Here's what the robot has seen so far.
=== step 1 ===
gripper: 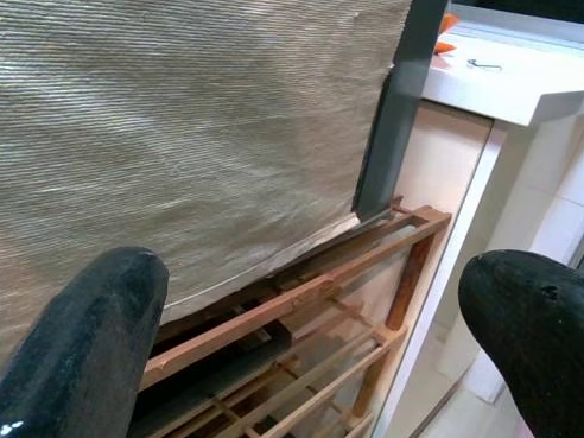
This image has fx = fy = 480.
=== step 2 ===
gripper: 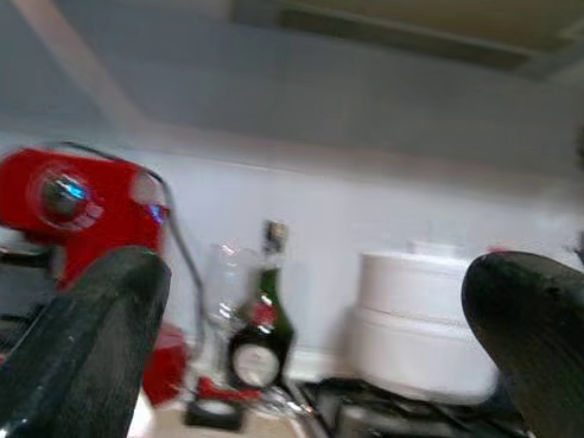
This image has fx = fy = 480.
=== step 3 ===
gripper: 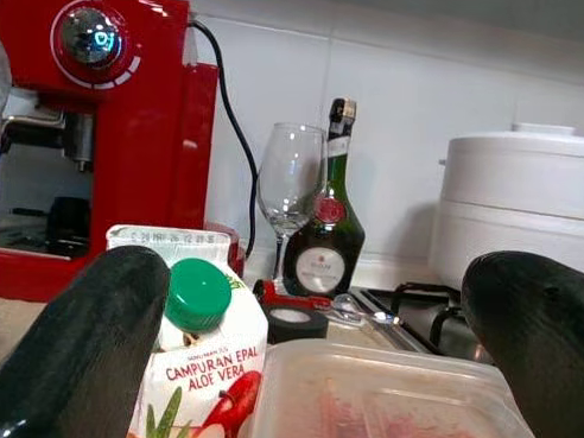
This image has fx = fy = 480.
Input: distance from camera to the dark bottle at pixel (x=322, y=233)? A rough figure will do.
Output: Somewhere near 55 centimeters.
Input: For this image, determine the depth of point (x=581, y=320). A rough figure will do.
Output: It's about 7 centimeters away.
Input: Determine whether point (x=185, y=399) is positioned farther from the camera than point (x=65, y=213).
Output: no
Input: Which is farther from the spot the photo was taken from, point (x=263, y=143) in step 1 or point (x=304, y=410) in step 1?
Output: My answer is point (x=304, y=410) in step 1.
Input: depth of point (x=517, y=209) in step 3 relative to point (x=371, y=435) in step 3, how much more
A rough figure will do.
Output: Looks like 30 centimeters.
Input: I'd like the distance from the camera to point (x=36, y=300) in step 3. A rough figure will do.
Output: About 41 centimeters from the camera.
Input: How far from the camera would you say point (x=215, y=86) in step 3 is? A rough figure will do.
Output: Point (x=215, y=86) in step 3 sits about 47 centimeters away.
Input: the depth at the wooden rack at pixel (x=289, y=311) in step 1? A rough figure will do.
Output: It's 39 centimeters away.
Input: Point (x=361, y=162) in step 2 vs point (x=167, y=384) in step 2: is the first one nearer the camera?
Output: no
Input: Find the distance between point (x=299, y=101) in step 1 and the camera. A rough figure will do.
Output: 31 centimeters from the camera.
